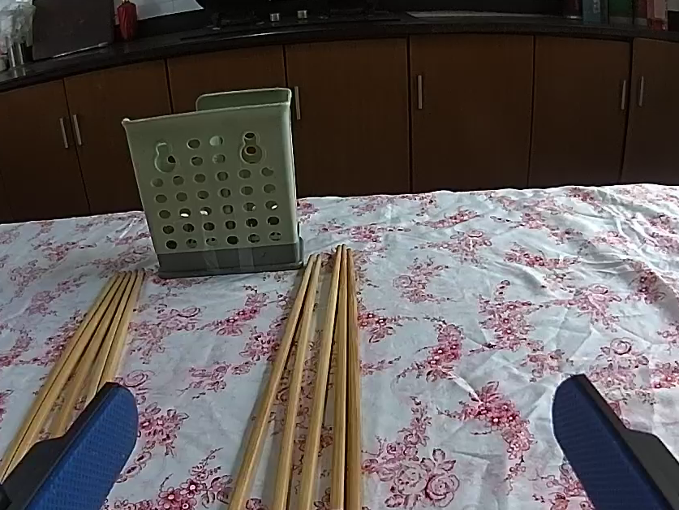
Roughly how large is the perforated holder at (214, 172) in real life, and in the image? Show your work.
True span ~ 15.5 cm
Edges: (205, 94), (218, 273)
Apparent span = sqrt((218 - 205)**2 + (273 - 94)**2) = 179 px
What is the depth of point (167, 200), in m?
0.388
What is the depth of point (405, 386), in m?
0.292
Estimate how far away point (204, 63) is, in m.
1.439
